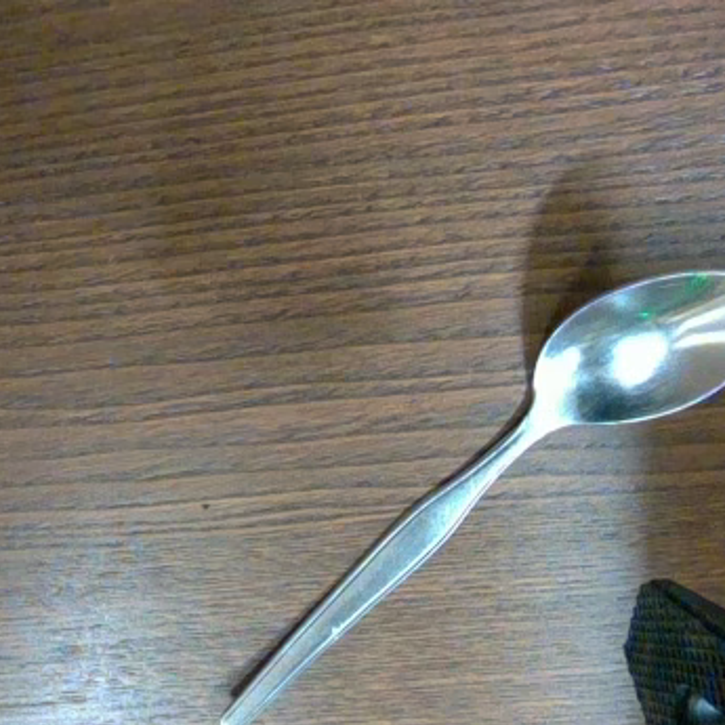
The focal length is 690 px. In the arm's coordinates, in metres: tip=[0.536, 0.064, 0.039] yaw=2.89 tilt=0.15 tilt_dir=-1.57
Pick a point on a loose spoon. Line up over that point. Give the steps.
Loose spoon: pixel (627, 366)
Where the gripper would land: (317, 479)
Error right in the image: about 0.054 m
Error up in the image: about 0.028 m
Image right, in the arm's axes = (cos(yaw), sin(yaw)) = (cos(2.89), sin(2.89)) = (-0.969, 0.249)
Image up, in the arm's axes = (-sin(yaw), cos(yaw)) = (-0.249, -0.969)
Move = error right * image right + error up * image up = 0.054 * (-0.969, 0.249) + 0.028 * (-0.249, -0.969) = (-0.059, -0.014) m
Goal = tip + move = (0.536, 0.064) + (-0.059, -0.014) = (0.477, 0.050) m
Distance to move = sqrt((-0.059)^2 + (-0.014)^2) = 0.061 m
Already lined up (within 0.02 m)? 0.061 >= 0.02, so no
